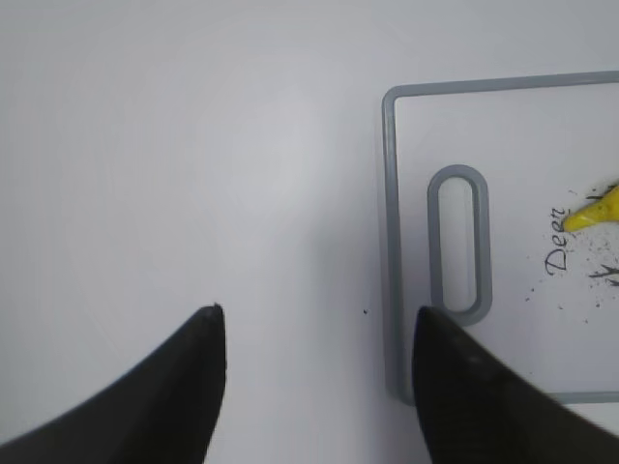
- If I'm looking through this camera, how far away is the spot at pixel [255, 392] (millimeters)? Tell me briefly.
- 353 mm.
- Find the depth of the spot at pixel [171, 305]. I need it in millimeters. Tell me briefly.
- Around 353 mm.
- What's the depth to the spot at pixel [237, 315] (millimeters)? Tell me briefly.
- It's about 350 mm away.
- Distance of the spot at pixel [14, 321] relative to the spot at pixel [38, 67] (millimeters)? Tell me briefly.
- It's about 190 mm.
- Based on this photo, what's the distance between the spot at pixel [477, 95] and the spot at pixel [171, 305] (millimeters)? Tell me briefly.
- Straight line: 263 mm.
